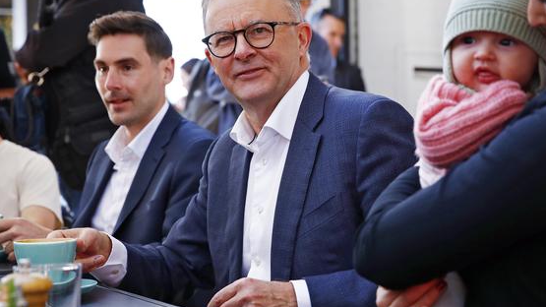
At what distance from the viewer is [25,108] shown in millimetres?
3847

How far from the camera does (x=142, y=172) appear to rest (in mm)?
2870

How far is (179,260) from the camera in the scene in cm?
243

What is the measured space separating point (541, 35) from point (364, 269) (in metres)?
0.50

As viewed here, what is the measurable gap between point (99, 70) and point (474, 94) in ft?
6.56

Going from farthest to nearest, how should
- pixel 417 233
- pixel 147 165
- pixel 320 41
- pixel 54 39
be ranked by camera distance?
pixel 320 41 → pixel 54 39 → pixel 147 165 → pixel 417 233

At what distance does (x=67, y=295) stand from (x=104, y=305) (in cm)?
33

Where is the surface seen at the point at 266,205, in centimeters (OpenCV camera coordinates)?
(-2, 12, 220)

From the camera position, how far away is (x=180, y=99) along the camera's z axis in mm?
6049

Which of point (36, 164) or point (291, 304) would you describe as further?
point (36, 164)

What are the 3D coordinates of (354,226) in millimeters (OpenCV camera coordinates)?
(179, 161, 2071)

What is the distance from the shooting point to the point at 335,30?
6.27 metres

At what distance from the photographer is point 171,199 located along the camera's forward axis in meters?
2.76

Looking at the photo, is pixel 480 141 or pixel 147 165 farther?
pixel 147 165

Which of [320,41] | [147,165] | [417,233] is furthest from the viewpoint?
[320,41]

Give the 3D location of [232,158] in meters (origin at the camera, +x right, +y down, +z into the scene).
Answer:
(-0.10, 0.01, 2.36)

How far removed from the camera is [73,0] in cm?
387

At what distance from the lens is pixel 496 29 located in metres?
1.58

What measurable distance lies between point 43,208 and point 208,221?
43.8 inches

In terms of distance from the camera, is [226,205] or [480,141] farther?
[226,205]

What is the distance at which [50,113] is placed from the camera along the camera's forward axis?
154 inches

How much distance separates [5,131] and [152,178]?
1429 mm

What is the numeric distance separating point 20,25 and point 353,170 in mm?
8504
